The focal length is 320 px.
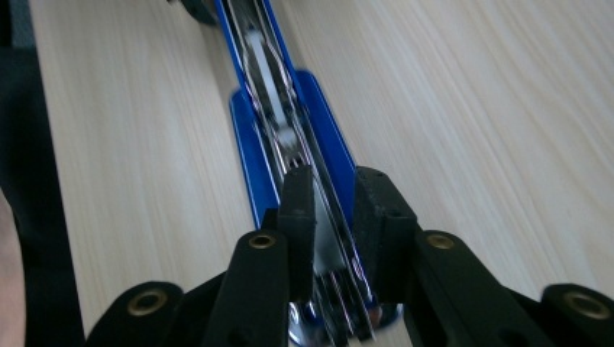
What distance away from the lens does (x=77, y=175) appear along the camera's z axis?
0.563ft

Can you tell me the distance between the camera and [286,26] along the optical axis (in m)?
0.186

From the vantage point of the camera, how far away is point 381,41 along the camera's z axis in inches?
7.09

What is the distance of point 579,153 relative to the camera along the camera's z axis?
0.519 feet

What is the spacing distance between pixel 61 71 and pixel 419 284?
0.227 meters

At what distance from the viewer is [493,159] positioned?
16.0cm

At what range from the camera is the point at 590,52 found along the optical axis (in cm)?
17.1

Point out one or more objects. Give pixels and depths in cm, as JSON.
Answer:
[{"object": "stapler", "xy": [290, 123], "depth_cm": 13.7}]

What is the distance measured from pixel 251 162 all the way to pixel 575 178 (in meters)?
0.161

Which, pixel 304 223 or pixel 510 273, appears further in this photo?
pixel 510 273

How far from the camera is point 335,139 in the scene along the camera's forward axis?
0.158 m

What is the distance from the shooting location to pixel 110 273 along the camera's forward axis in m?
0.158

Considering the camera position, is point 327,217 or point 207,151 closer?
point 327,217

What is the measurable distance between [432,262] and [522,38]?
176mm

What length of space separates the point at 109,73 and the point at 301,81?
0.386ft

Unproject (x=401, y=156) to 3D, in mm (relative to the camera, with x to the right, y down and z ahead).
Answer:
(49, -8, 163)

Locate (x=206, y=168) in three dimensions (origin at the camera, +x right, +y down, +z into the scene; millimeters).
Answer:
(-53, -3, 168)

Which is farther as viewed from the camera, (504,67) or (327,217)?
(504,67)
